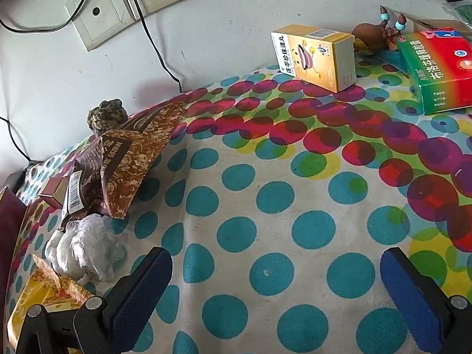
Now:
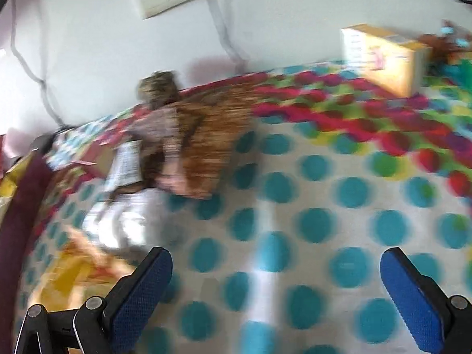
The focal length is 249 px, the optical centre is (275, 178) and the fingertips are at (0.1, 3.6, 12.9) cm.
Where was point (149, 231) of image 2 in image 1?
[93, 253]
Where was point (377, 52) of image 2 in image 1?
[303, 50]
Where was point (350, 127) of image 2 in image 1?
[277, 130]
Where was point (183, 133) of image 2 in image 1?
[108, 160]
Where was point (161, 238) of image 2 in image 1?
[105, 259]
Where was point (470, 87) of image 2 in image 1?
[410, 69]
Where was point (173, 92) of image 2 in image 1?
[120, 119]
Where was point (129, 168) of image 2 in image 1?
[74, 197]
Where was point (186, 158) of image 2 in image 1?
[112, 183]
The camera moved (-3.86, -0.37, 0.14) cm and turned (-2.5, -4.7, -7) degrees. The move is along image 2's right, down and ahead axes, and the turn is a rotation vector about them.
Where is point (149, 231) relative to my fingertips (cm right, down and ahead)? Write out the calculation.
In image 1: (93, 253)
Lens distortion: too large to triangulate
Estimated depth ~ 13.4 cm
Right of the camera ~ -7.6 cm
Down from the camera ~ 3.2 cm
Offset = (right, down, depth) - fingertips = (-7.6, 3.2, 13.4) - (0.1, 3.6, 12.9) = (-7.7, -0.4, 0.5) cm
Between the fingers? no
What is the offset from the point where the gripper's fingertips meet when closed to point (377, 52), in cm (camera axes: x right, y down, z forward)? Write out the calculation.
In image 1: (303, 50)
Lens distortion: too large to triangulate
Estimated depth ~ 20.2 cm
Right of the camera ~ 9.7 cm
Down from the camera ~ -12.0 cm
Offset = (right, down, depth) - fingertips = (9.7, -12.0, 20.2) - (0.1, 3.6, 12.9) = (9.6, -15.6, 7.3) cm
Between the fingers? no
